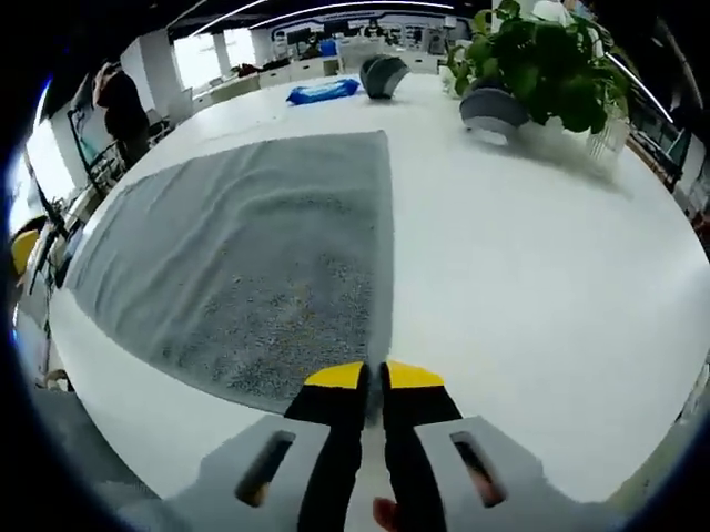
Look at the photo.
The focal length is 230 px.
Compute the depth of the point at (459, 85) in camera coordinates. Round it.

approx. 35 cm

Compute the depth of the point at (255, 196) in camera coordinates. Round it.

approx. 22 cm

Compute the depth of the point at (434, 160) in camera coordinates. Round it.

approx. 25 cm

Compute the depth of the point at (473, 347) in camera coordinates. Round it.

approx. 12 cm

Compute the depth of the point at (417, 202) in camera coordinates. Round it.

approx. 20 cm

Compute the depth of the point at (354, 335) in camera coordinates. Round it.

approx. 13 cm

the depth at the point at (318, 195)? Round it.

approx. 22 cm

